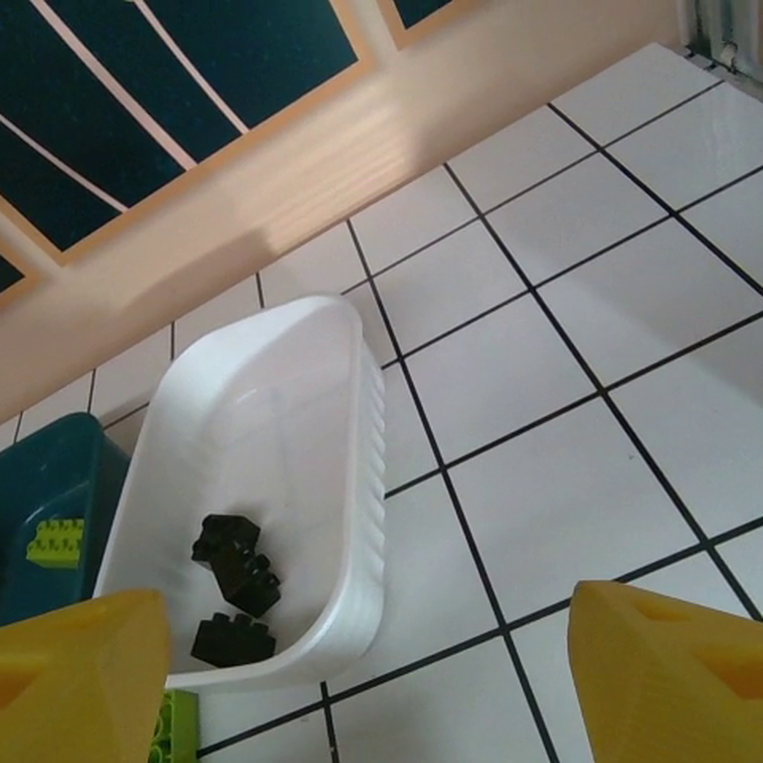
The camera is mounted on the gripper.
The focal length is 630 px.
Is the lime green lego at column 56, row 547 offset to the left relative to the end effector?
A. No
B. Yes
B. Yes
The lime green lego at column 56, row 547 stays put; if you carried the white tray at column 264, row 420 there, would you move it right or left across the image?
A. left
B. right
A. left
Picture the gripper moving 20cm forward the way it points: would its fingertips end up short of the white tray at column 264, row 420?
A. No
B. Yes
B. Yes
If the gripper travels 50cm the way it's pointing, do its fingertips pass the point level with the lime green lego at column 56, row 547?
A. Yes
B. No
A. Yes
